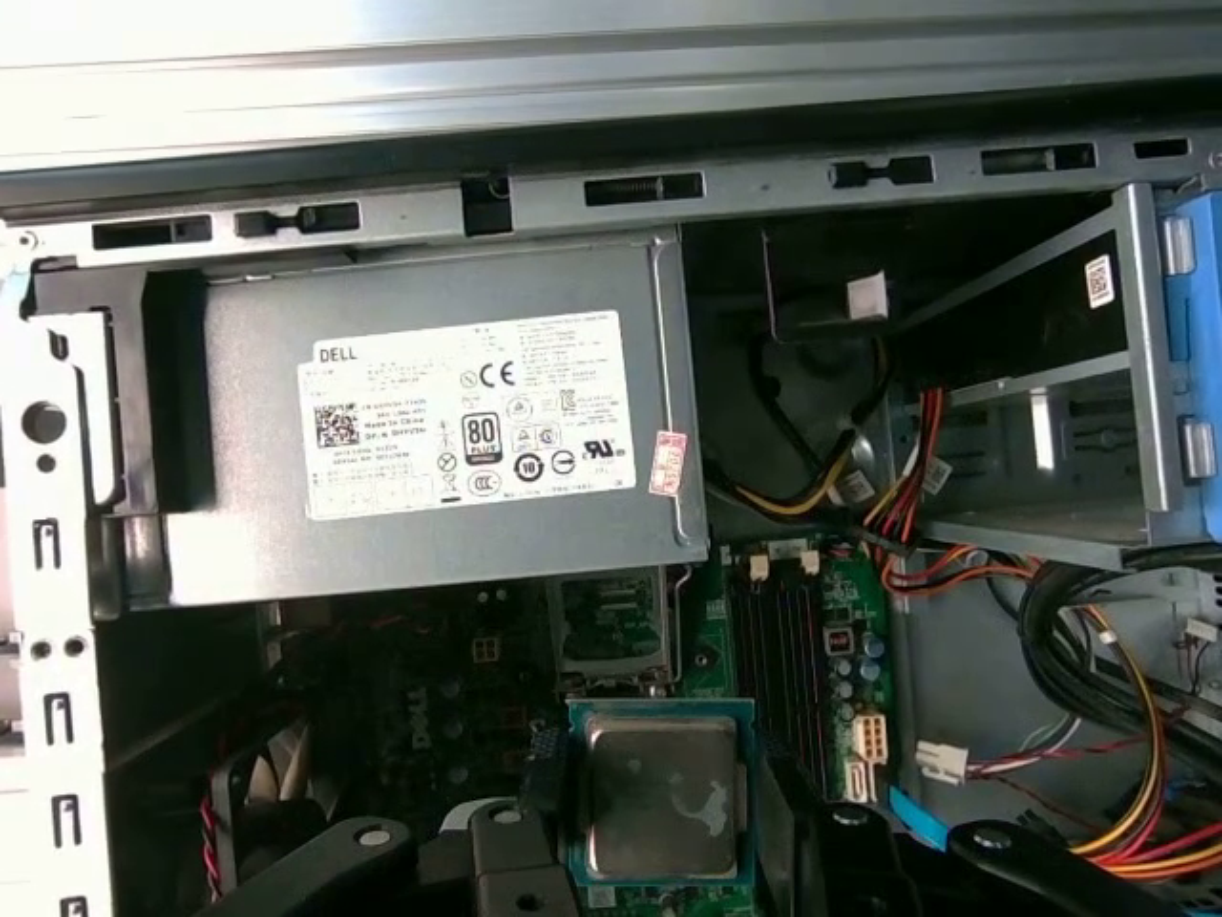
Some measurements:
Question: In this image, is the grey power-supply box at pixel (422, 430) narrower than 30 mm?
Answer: No

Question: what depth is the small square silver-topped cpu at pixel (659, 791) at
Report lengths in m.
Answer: 0.149 m

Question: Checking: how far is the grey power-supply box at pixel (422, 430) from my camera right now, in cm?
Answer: 17.9 cm

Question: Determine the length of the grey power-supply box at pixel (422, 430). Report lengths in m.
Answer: 0.115 m

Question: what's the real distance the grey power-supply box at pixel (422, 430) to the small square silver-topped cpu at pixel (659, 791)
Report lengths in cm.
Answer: 9.6 cm

